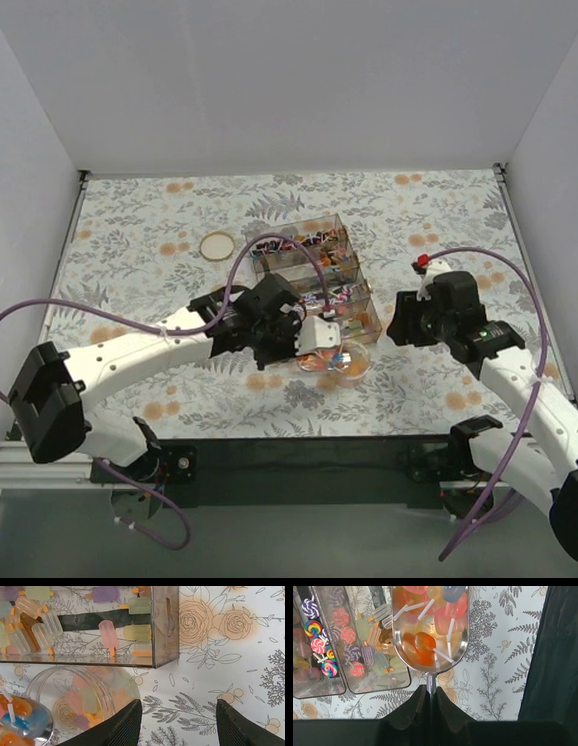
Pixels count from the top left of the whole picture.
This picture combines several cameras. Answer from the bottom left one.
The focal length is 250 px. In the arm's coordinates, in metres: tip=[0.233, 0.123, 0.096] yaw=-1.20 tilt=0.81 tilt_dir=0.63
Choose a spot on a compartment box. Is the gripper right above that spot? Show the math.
Compartment box: at (165, 595)
Where the gripper would land: (203, 684)
Offset right in the picture ≈ -0.023 m
Offset up in the picture ≈ 0.074 m
Picture right, in the arm's axes = (cos(yaw), sin(yaw)) = (cos(-1.20), sin(-1.20)) = (0.362, -0.932)
Picture up, in the arm's axes = (-sin(yaw), cos(yaw)) = (0.932, 0.362)
Move = offset right × picture right + offset up × picture up = -0.023 × (0.362, -0.932) + 0.074 × (0.932, 0.362) = (0.061, 0.048) m
New position = tip + move = (0.233, 0.123) + (0.061, 0.048) = (0.294, 0.171) m
Length of the move = √(0.061² + 0.048²) = 0.078 m
Lined up (within 0.02 m)? 0.078 ≥ 0.02, so no
